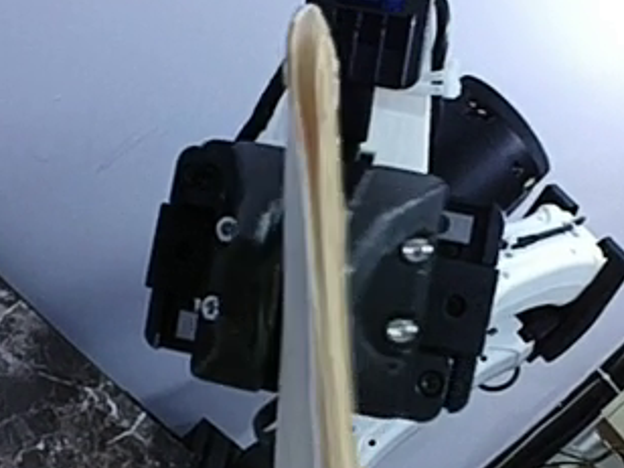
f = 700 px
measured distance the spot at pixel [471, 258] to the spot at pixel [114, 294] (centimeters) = 58.3
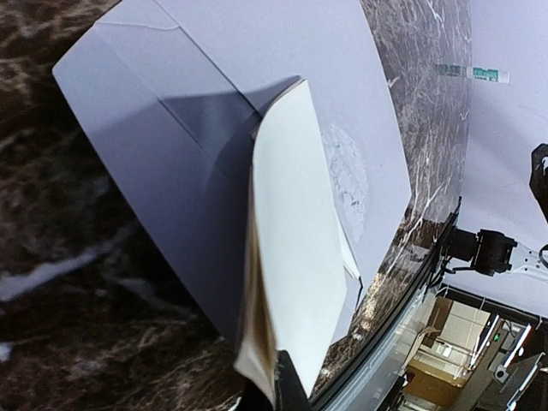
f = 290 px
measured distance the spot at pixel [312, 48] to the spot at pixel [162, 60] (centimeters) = 6.3
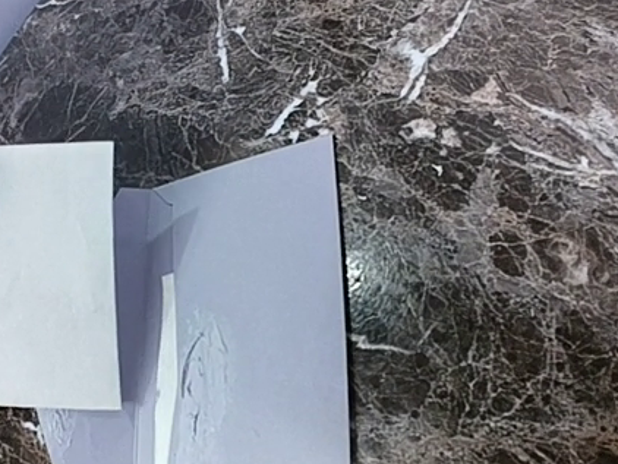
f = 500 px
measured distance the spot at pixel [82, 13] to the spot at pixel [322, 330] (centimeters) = 38.3
